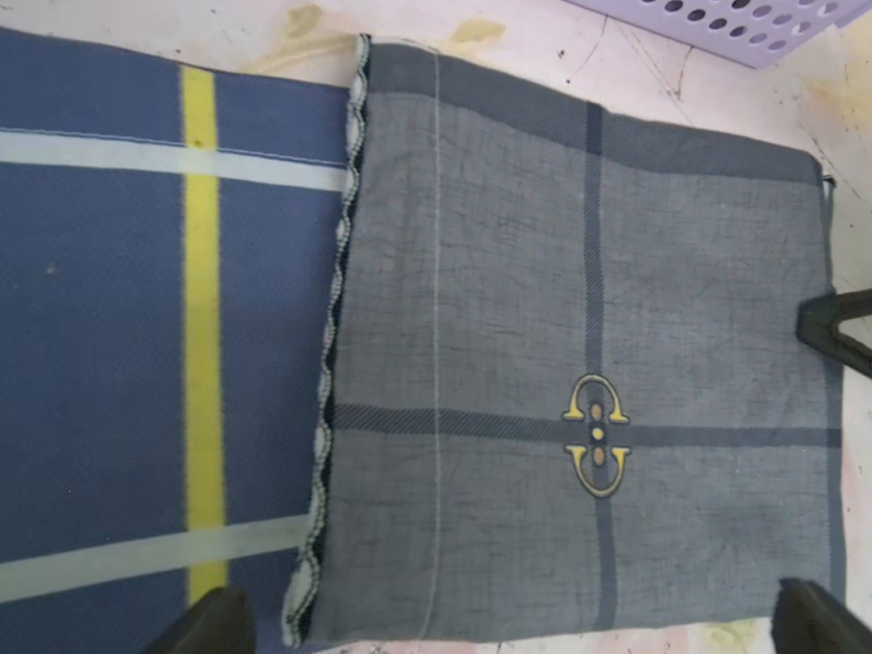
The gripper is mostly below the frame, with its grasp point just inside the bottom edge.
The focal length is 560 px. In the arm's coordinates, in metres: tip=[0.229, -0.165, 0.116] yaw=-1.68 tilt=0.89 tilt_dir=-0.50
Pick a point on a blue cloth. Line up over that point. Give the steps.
Blue cloth: at (29, 333)
Going straight down, the gripper lands at: (393, 571)
Error right in the picture: about -0.101 m
Error up in the picture: about 0.057 m
Picture right, in the arm's axes = (cos(yaw), sin(yaw)) = (cos(-1.68), sin(-1.68)) = (-0.109, -0.994)
Picture up, in the arm's axes = (-sin(yaw), cos(yaw)) = (0.994, -0.109)
Move = error right * picture right + error up * picture up = -0.101 * (-0.109, -0.994) + 0.057 * (0.994, -0.109) = (0.068, 0.094) m
New position = tip + move = (0.229, -0.165) + (0.068, 0.094) = (0.297, -0.071) m
Length of the move = sqrt(0.068^2 + 0.094^2) = 0.116 m
Already lined up (within 0.02 m)? 0.116 >= 0.02, so no
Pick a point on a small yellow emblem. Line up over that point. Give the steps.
Small yellow emblem: at (596, 435)
Going straight down, the gripper lands at: (393, 571)
Error right in the picture: about 0.074 m
Error up in the picture: about 0.041 m
Picture right, in the arm's axes = (cos(yaw), sin(yaw)) = (cos(-1.68), sin(-1.68)) = (-0.109, -0.994)
Picture up, in the arm's axes = (-sin(yaw), cos(yaw)) = (0.994, -0.109)
Move = error right * picture right + error up * picture up = 0.074 * (-0.109, -0.994) + 0.041 * (0.994, -0.109) = (0.033, -0.078) m
New position = tip + move = (0.229, -0.165) + (0.033, -0.078) = (0.262, -0.243) m
Length of the move = sqrt(0.033^2 + (-0.078)^2) = 0.085 m
Already lined up (within 0.02 m)? 0.085 >= 0.02, so no
